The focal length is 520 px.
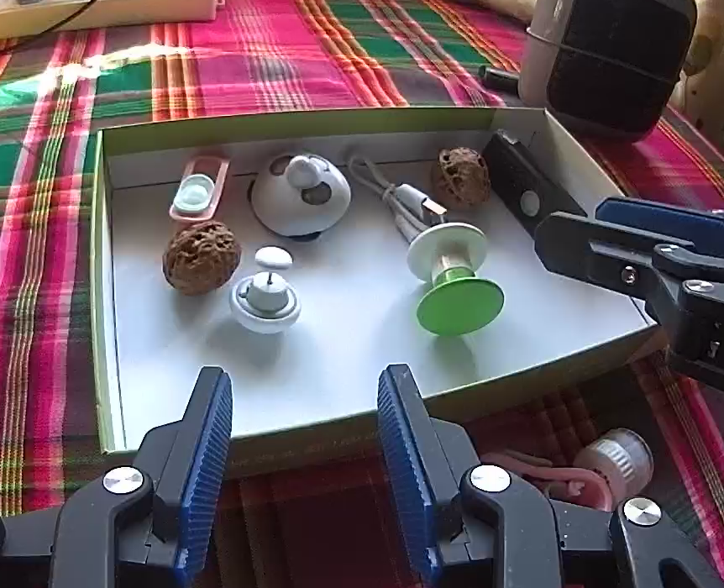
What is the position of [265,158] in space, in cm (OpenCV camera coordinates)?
(-4.5, -6.4, 23.4)

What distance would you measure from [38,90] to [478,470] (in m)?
0.322

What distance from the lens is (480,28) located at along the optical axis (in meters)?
0.447

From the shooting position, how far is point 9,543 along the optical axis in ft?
0.202

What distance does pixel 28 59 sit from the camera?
0.283 meters

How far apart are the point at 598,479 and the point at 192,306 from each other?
0.524 ft

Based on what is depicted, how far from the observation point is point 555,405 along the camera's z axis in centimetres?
19.5

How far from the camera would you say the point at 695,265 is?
0.344 ft

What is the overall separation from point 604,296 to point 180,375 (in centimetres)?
19.6

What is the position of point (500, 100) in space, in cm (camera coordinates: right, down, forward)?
(10.0, -13.3, 33.7)

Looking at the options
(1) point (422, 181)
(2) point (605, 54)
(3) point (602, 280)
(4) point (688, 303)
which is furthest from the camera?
(2) point (605, 54)

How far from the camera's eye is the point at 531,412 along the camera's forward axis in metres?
0.191

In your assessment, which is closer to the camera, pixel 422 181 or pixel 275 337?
pixel 275 337

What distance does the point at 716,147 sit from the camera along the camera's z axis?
0.406m

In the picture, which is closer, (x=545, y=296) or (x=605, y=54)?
(x=545, y=296)

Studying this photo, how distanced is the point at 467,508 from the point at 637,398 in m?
0.164

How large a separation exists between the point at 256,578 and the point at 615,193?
0.760 feet

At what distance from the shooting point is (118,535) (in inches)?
2.65

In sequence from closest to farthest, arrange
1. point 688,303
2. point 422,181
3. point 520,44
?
1. point 688,303
2. point 422,181
3. point 520,44

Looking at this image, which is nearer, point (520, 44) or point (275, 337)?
point (275, 337)

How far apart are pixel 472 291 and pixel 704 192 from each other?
0.935 ft

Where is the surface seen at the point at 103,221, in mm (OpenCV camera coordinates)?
(-100, -27, 183)

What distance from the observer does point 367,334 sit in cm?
19.7
